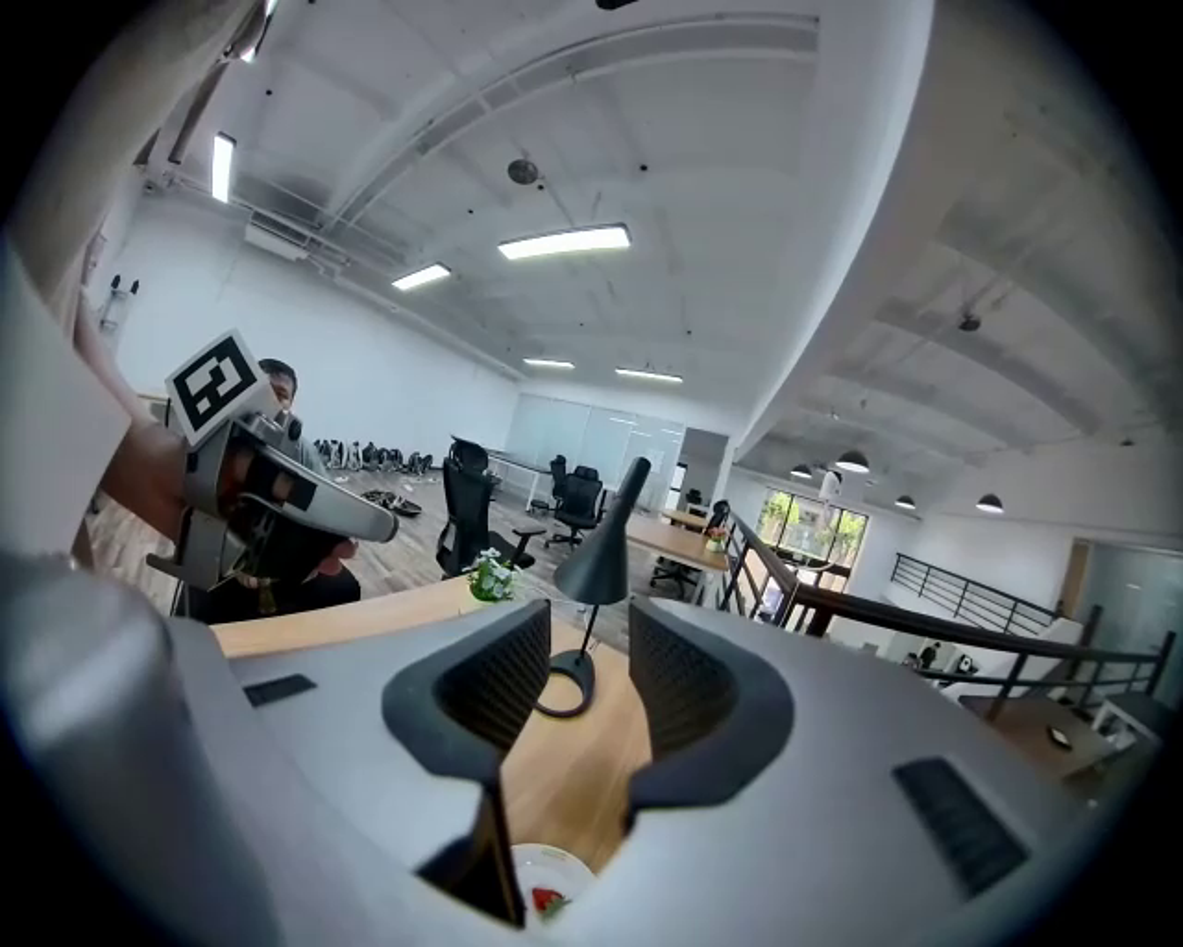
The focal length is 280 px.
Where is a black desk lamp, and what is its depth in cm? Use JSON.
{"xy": [594, 578], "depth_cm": 44.6}
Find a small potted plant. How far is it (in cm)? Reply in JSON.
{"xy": [490, 583], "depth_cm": 63.8}
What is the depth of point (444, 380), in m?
5.217
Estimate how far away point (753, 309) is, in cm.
289.1
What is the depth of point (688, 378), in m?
5.294
